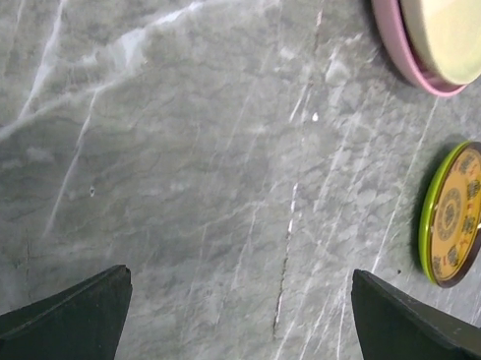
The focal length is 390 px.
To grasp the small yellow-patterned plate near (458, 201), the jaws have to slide right.
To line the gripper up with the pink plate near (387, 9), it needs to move 8.2 centimeters right.
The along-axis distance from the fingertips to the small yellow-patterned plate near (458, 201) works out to 20.8 centimeters.
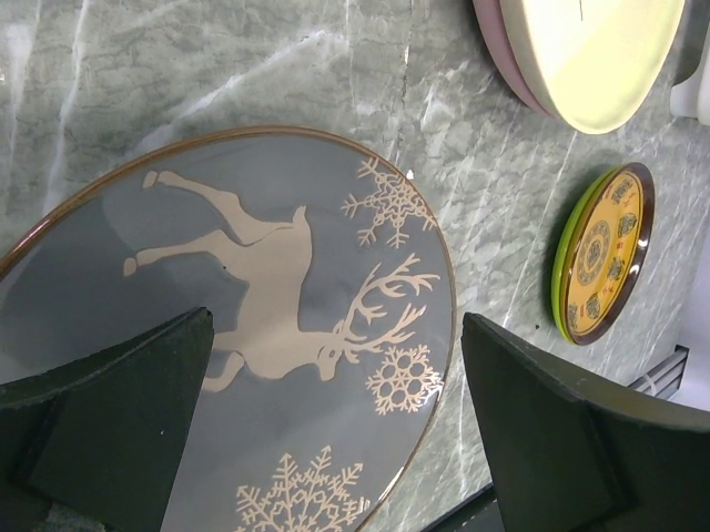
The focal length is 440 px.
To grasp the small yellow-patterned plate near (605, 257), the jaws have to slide right.
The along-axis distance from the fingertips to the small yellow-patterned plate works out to 16.8 centimeters.
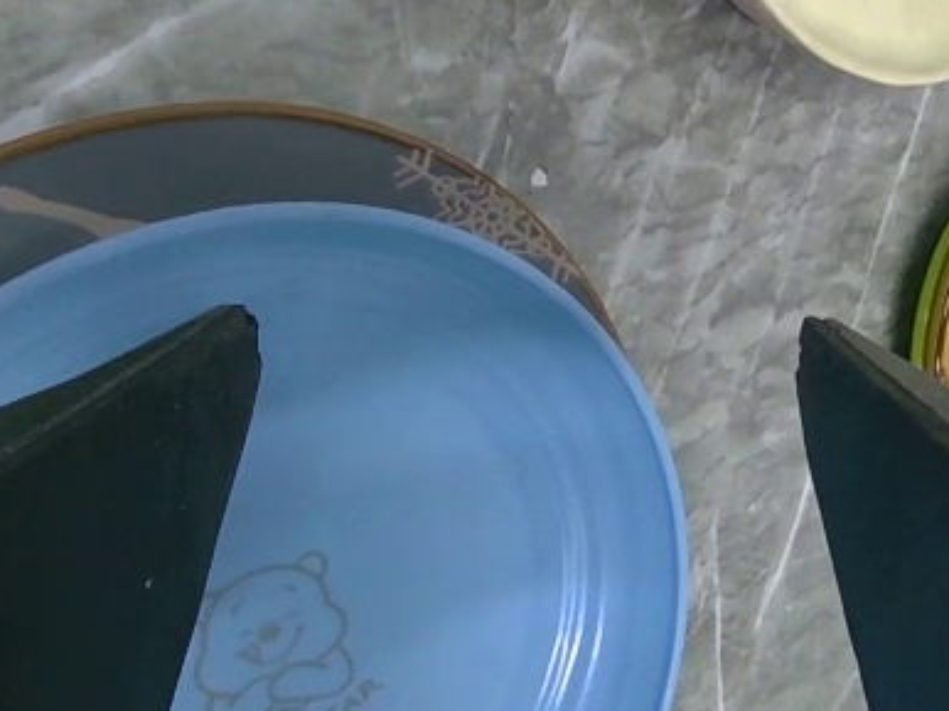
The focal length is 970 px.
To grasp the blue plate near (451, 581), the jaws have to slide left.
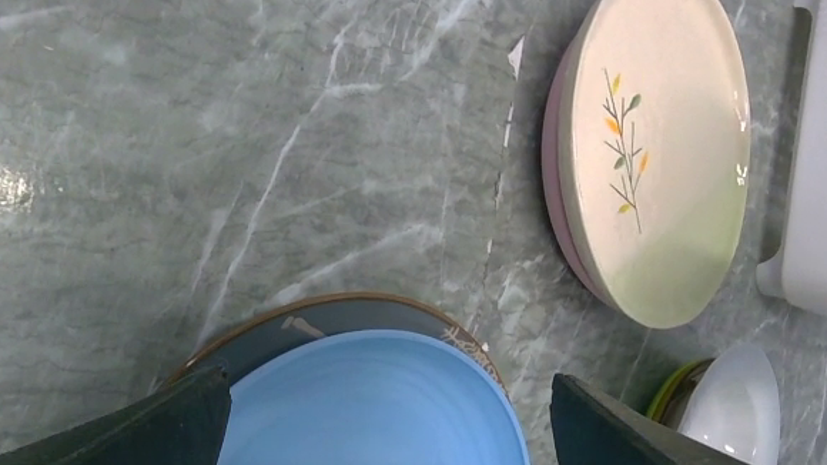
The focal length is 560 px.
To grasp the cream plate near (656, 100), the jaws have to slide right.
